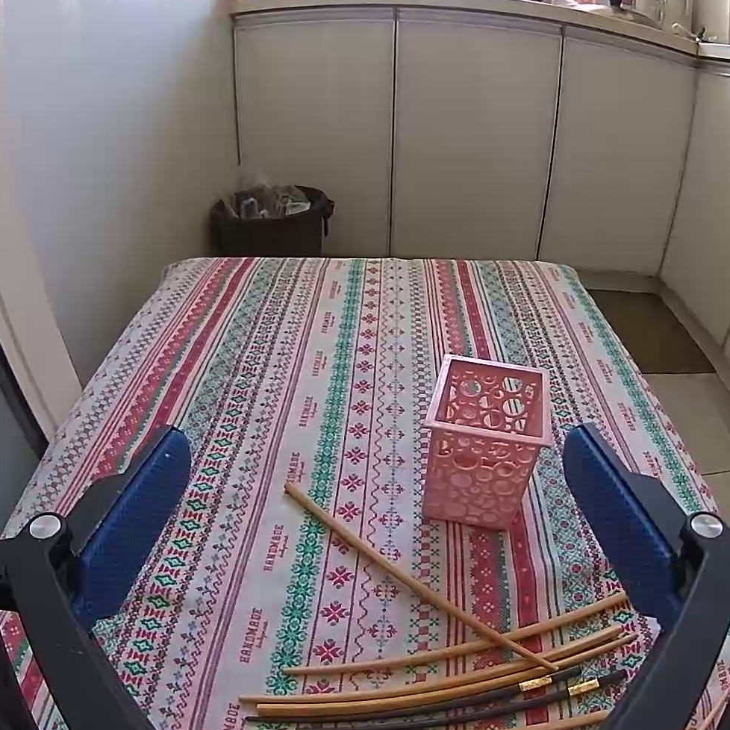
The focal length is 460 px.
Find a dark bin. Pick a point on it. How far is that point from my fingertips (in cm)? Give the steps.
Where the fingertips would meet: pixel (378, 423), depth ≈ 13.1 cm
Dark bin: pixel (271, 222), depth ≈ 91.4 cm
Ahead = object depth - fingertip depth = 91.4 - 13.1 = 78.3 cm
Right of the fingertips ≈ -21.9 cm
Down from the fingertips ≈ -19.9 cm
Total distance = sqrt(ahead^2 + right^2 + down^2) = sqrt(78.3^2 + (-21.9)^2 + (-19.9)^2) = 83.7 cm
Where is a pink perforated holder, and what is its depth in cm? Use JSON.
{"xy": [484, 445], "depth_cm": 26.5}
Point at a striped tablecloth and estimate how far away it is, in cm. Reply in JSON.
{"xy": [305, 352], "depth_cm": 48.7}
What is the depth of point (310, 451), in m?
0.37
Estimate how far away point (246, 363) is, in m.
0.47
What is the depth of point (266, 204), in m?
1.08
